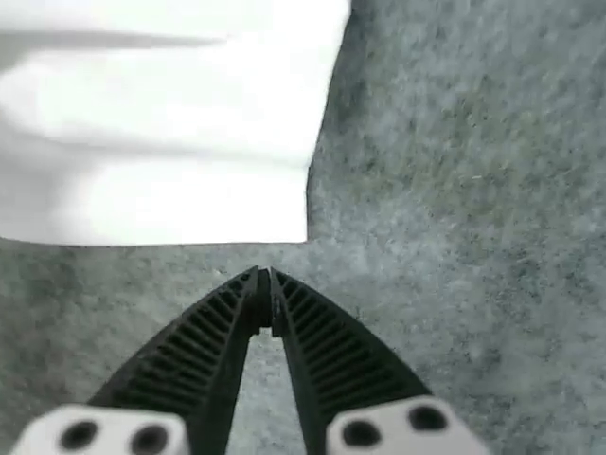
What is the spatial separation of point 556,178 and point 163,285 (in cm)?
14.6

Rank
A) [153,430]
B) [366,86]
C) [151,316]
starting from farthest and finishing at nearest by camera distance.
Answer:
[151,316] → [366,86] → [153,430]

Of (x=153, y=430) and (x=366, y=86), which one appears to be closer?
(x=153, y=430)

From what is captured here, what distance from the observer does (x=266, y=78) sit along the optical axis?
0.14 m

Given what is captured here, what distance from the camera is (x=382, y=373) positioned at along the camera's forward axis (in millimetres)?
90

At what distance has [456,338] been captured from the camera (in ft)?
0.57

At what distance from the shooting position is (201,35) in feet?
0.42

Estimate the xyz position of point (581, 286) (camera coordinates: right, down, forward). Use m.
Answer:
(0.106, 0.024, 0.161)

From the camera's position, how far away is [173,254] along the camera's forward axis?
0.16 meters

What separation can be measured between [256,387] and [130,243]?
0.08 metres

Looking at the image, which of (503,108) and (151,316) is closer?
(503,108)

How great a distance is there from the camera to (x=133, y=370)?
8.9 cm

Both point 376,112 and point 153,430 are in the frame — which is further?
point 376,112

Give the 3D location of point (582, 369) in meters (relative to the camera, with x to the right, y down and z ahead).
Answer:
(0.118, 0.061, 0.178)

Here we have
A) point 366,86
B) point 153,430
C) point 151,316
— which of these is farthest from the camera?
point 151,316

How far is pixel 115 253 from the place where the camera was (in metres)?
0.16

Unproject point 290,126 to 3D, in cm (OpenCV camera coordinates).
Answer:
(-0.2, -3.1, 14.1)

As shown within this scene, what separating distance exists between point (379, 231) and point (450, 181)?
0.097 ft

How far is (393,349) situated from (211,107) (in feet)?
0.39

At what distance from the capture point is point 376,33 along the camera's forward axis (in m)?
0.13

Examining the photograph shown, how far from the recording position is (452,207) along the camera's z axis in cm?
14.9

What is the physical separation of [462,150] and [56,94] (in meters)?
0.13

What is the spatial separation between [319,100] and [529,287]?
10.5 cm
